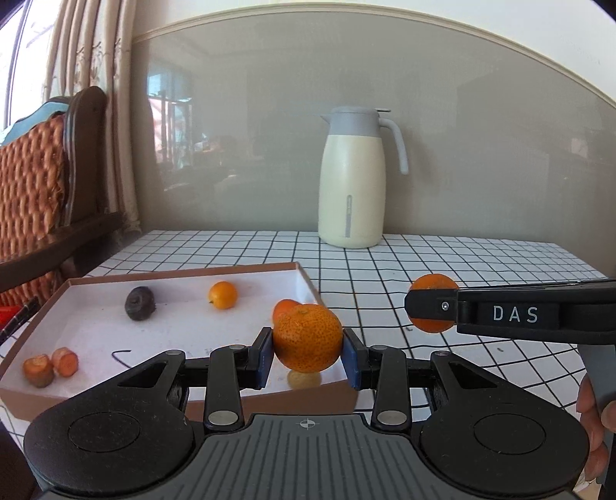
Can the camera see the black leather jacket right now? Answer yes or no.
no
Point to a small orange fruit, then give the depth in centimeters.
(223,294), 32.9 centimetres
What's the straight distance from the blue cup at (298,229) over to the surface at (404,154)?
This photo doesn't show any blue cup.
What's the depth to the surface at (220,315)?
32.7 centimetres
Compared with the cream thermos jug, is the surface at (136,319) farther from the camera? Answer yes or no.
no
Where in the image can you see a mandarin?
(307,338)
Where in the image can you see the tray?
(269,400)
